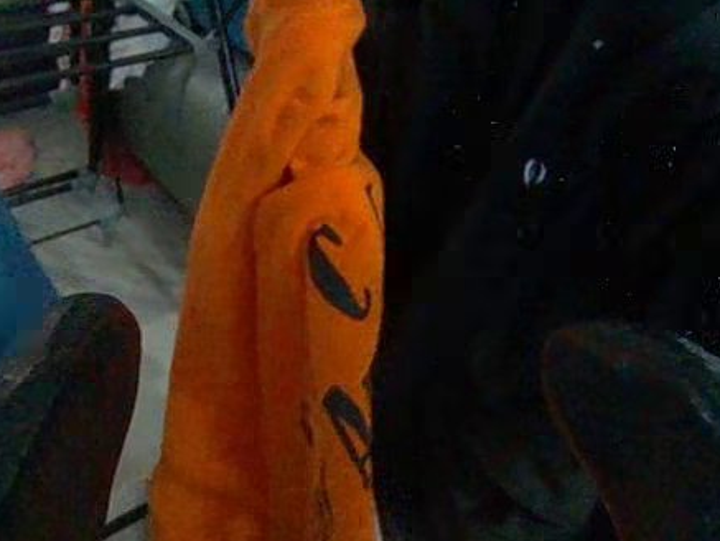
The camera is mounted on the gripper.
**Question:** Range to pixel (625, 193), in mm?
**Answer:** 272 mm

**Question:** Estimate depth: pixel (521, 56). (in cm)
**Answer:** 29.6 cm

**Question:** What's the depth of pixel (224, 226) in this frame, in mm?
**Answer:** 189 mm

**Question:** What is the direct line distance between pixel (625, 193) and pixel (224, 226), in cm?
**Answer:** 16.5 cm

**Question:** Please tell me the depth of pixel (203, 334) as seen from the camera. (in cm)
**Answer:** 21.1 cm

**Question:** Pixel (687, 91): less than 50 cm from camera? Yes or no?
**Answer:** Yes

